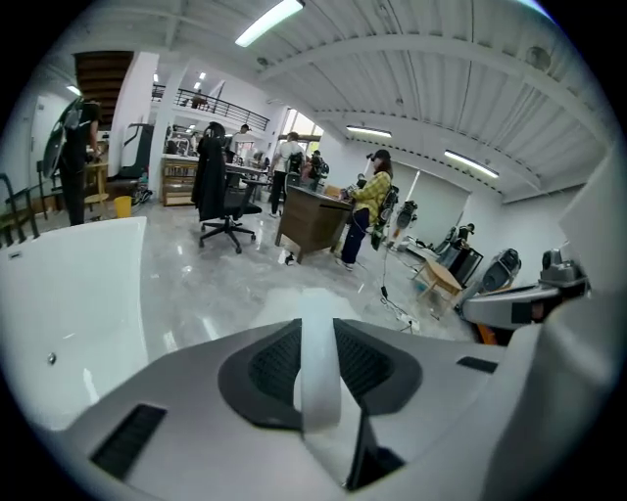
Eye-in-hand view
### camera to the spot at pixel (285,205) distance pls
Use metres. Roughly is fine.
1.6

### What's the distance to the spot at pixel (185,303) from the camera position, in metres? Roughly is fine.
0.7

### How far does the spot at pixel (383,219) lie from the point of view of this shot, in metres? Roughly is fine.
1.6

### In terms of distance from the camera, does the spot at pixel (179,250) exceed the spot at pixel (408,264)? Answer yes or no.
No.

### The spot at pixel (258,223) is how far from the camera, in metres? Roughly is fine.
2.2

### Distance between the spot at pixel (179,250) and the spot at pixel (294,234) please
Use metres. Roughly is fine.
1.1

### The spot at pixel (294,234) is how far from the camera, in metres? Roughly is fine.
1.6

